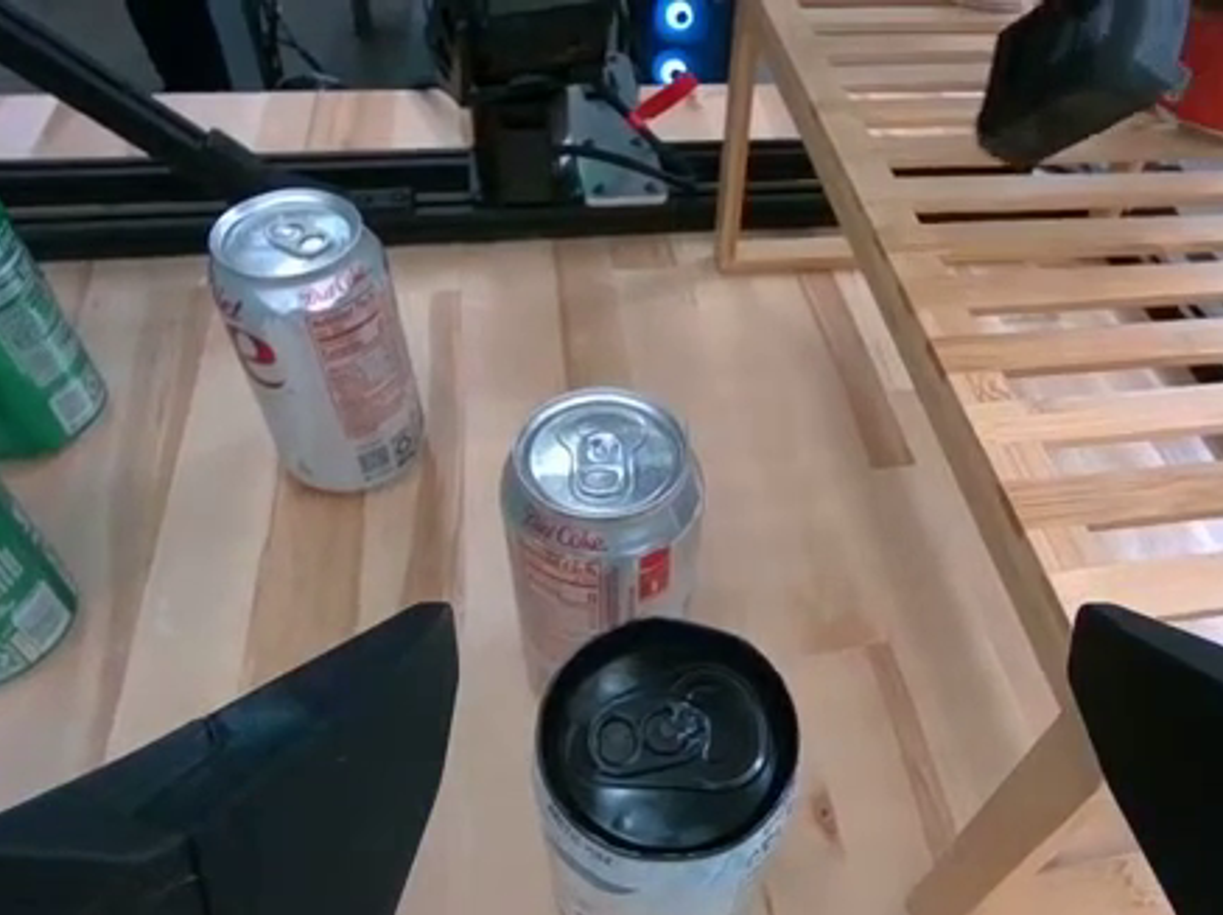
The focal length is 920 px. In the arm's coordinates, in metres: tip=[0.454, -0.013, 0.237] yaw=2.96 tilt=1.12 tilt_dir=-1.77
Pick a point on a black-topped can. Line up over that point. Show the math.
Black-topped can: pixel (667, 745)
Spot straight below the gripper: below the image
Error right in the image ~ -0.015 m
Error up in the image ~ 0.030 m
Image right, in the arm's axes = (cos(yaw), sin(yaw)) = (cos(2.96), sin(2.96)) = (-0.984, 0.181)
Image up, in the arm's axes = (-sin(yaw), cos(yaw)) = (-0.181, -0.984)
Move = error right * image right + error up * image up = -0.015 * (-0.984, 0.181) + 0.030 * (-0.181, -0.984) = (0.009, -0.032) m
Goal = tip + move = (0.454, -0.013) + (0.009, -0.032) = (0.463, -0.045) m
Distance to move = sqrt(0.009**2 + (-0.032)**2) = 0.033 m
Lined up to begin with (within 0.02 m)? 0.033 >= 0.02, so no
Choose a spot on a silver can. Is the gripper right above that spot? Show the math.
Silver can: pixel (300, 270)
Spot straight below the gripper: below the image
Error right in the image ~ -0.154 m
Error up in the image ~ 0.226 m
Image right, in the arm's axes = (cos(yaw), sin(yaw)) = (cos(2.96), sin(2.96)) = (-0.984, 0.181)
Image up, in the arm's axes = (-sin(yaw), cos(yaw)) = (-0.181, -0.984)
Move = error right * image right + error up * image up = -0.154 * (-0.984, 0.181) + 0.226 * (-0.181, -0.984) = (0.111, -0.250) m
Goal = tip + move = (0.454, -0.013) + (0.111, -0.250) = (0.565, -0.263) m
Distance to move = sqrt(0.111**2 + (-0.250)**2) = 0.274 m
Lined up (within 0.02 m)? 0.274 >= 0.02, so no
